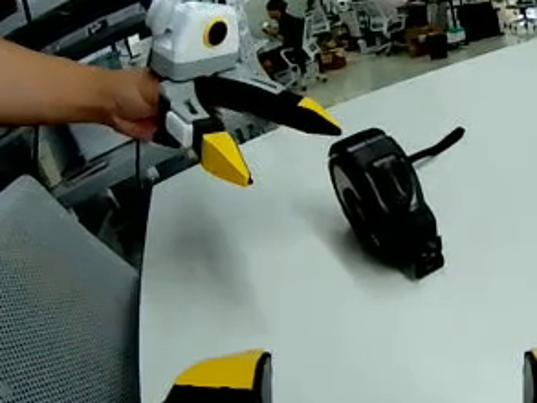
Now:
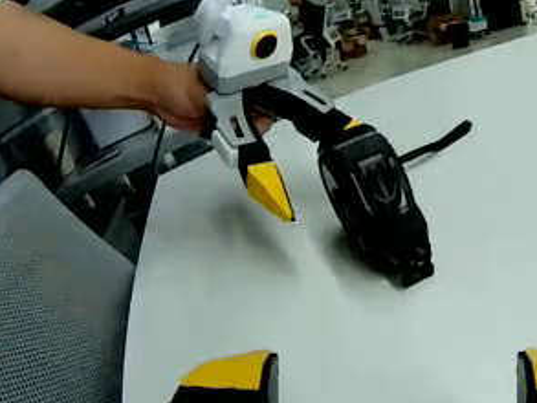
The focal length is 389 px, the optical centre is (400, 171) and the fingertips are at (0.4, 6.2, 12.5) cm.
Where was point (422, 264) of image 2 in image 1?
[433, 256]
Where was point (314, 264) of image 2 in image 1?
[326, 262]
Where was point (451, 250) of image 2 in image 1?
[456, 249]
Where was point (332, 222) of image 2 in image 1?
[340, 221]
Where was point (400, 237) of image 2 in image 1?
[410, 232]
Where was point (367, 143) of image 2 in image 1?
[378, 146]
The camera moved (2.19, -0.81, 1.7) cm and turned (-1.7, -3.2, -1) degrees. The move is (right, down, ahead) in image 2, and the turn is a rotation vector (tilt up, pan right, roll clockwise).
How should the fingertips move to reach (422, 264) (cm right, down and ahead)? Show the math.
In image 1: (433, 256)
Lens distortion: small
Without the rotation = (433, 256) rotated by (1.7, 3.2, 1) degrees = (453, 245)
Parallax in x = 453 - 422 = 31 px
Pixels from centre = 453 - 400 = 53 px
Depth = (focal length * move right - pixels from centre * move ahead) / parallax = (389 * 2.19 - 53 * 1.7) / 31 = (851.91 - 90.1) / 31 = 761.81 / 31 = 24.6 cm
Right of the camera = (x - centre x) * depth / focal length = (422 - 400) * 24.6 / 389 = 1.4 cm
Down from the camera = (y - centre y) * depth / focal length = (264 - 171) * 24.6 / 389 = 5.9 cm
From the fingertips = (right, down, depth) - fingertips = (1.4, 5.9, 24.6) - (0.4, 6.2, 12.5) = (1.0, -0.3, 12.1) cm
Is that point where the fingertips would close? no
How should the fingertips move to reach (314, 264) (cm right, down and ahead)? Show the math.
In image 1: (326, 262)
Lens distortion: small
Without the rotation = (326, 262) rotated by (1.7, 3.2, 1) degrees = (347, 248)
Parallax in x = 347 - 314 = 33 px
Pixels from centre = 347 - 400 = -53 px
Depth = (focal length * move right - pixels from centre * move ahead) / parallax = (389 * 2.19 - (-53) * 1.7) / 33 = (851.91 - (-90.1)) / 33 = 942.01 / 33 = 28.5 cm
Right of the camera ~ -6.6 cm
Down from the camera ~ 7.1 cm
From the fingertips = (right, down, depth) - fingertips = (-6.6, 7.1, 28.5) - (0.4, 6.2, 12.5) = (-7.0, 0.9, 16.0) cm
Is that point where the fingertips would close? no
